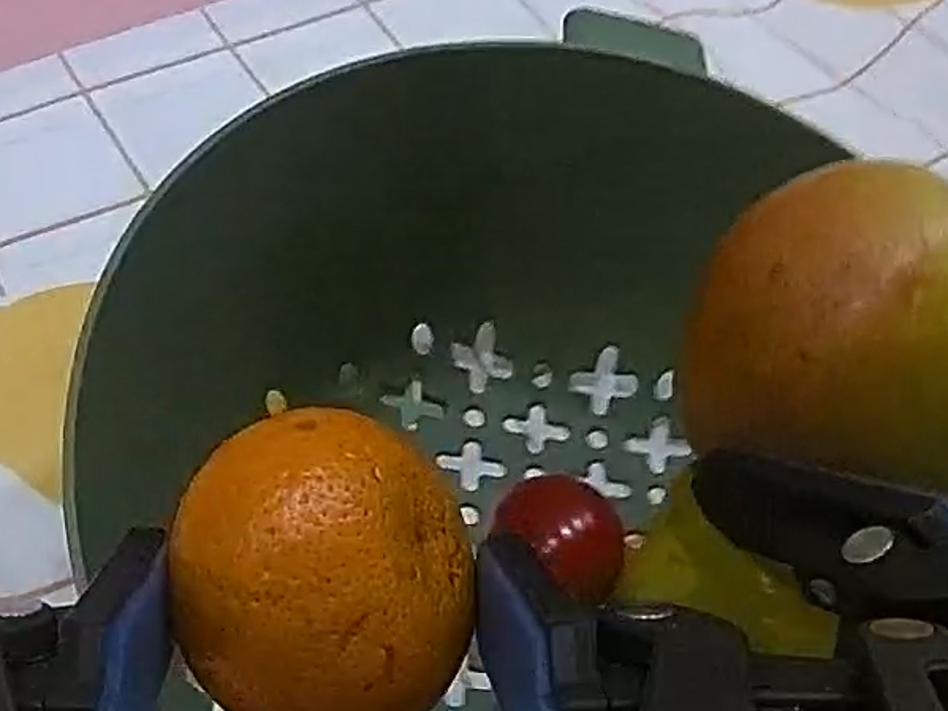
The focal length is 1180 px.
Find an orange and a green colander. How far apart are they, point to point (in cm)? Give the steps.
Orange: at (318, 555), depth ≈ 13.0 cm
Green colander: at (459, 241), depth ≈ 27.2 cm
Difference in the image plane ≈ 4.9 cm
Depth difference = 27.2 - 13.0 = 14.2 cm
Straight-line distance = √(difference in the image plane² + depth difference²) = √(4.9² + 14.2²) = 15.0 cm
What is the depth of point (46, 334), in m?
0.283
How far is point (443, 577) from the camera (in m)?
0.136
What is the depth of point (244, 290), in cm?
23.8
